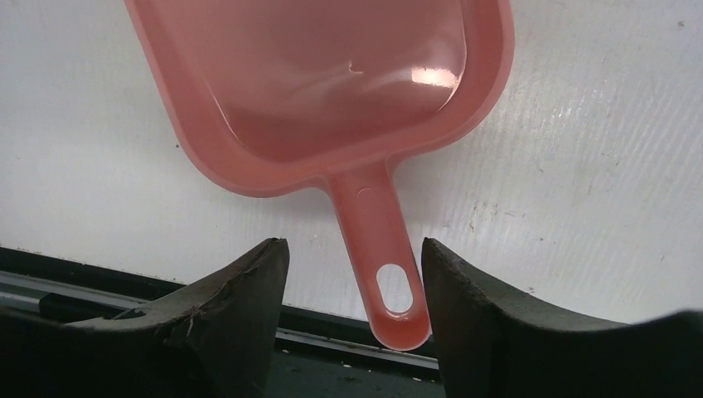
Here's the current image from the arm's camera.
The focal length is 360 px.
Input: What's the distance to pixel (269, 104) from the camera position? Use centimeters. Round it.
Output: 17
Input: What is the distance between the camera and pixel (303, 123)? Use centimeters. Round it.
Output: 17
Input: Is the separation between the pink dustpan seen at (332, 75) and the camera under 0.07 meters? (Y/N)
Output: N
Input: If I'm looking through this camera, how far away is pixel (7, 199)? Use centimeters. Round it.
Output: 20
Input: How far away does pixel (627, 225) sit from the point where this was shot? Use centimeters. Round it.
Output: 17
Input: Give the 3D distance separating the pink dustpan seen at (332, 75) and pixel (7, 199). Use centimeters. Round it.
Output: 20
